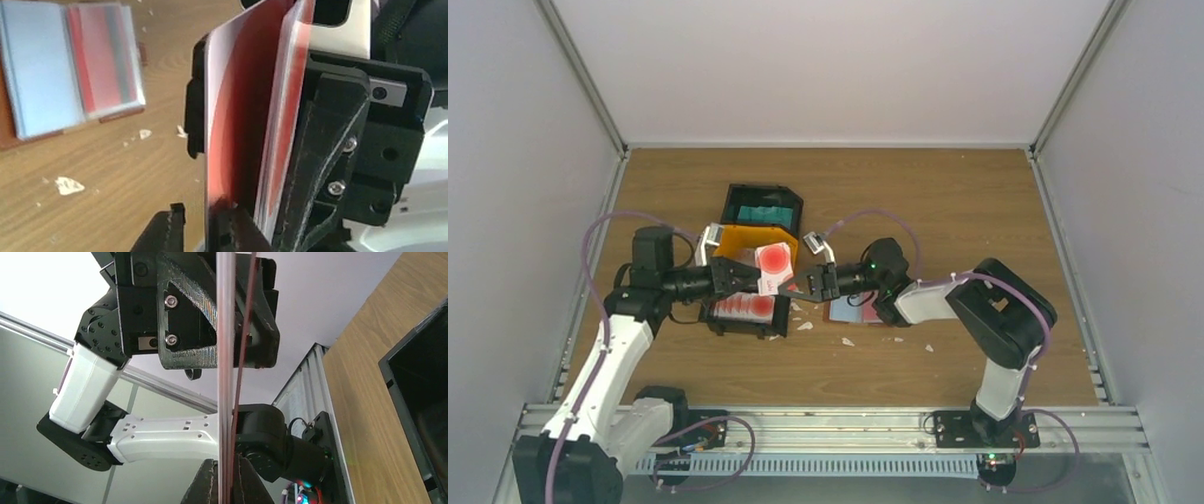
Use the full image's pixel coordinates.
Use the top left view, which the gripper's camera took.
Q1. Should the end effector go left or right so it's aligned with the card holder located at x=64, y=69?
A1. left

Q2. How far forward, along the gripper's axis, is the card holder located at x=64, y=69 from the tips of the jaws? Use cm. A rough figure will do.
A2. Still 24 cm.

